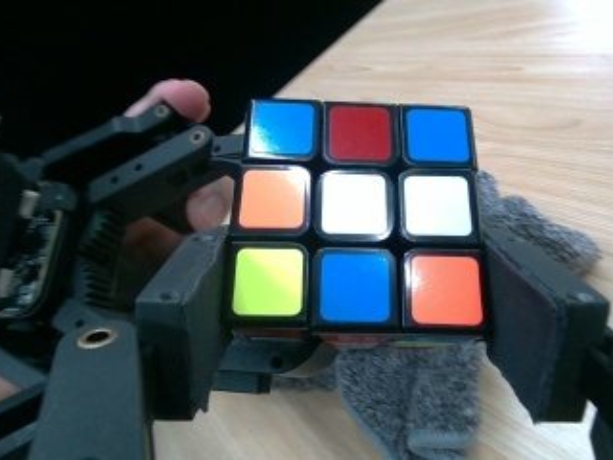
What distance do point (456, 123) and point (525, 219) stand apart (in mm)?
99

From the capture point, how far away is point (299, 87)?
550 mm

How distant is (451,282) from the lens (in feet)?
0.28

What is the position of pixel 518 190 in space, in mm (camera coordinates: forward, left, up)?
(262, -135, 25)

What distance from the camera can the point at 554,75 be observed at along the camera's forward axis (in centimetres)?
31.9

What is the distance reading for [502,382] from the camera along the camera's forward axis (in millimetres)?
192

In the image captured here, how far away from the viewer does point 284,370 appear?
13.4 cm

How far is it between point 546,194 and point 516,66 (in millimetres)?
160

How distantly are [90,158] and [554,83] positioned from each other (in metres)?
0.32

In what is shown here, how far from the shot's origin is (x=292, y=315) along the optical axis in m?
0.08

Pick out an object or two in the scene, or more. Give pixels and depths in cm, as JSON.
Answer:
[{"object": "grey cloth", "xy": [408, 403], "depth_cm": 18.1}]

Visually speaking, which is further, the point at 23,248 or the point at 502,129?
the point at 502,129

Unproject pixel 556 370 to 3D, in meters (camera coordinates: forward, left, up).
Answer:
(0.068, -0.042, -0.023)

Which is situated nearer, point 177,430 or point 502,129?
point 177,430

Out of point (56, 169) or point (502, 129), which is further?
point (502, 129)

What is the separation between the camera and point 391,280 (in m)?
0.09

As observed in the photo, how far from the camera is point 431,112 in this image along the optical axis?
101 millimetres
